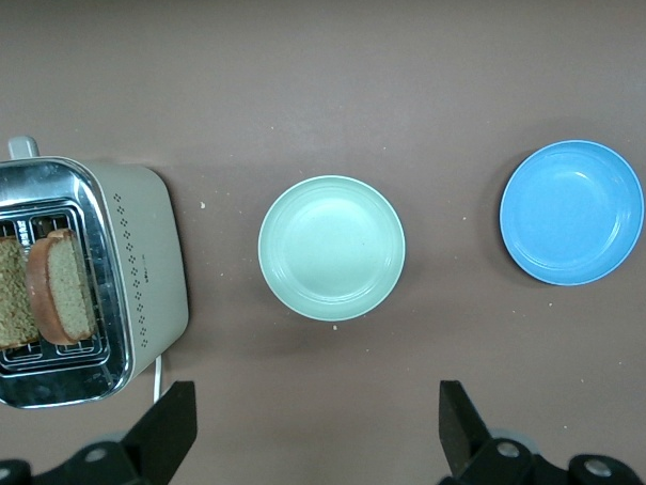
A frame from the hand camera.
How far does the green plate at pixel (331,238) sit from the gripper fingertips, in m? About 0.417 meters from the green plate at pixel (331,238).
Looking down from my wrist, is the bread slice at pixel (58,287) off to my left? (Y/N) Y
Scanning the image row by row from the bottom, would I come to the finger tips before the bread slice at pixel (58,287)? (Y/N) Y.
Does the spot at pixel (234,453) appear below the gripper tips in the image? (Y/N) Y.
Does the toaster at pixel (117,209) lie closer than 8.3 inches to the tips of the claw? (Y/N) N
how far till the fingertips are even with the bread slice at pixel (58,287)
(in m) The bread slice at pixel (58,287) is 0.205 meters ahead.
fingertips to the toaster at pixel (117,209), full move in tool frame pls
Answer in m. The hand-frame displacement from the fingertips to the toaster at pixel (117,209) is 0.225 meters left, 0.063 meters up and 0.268 meters forward.
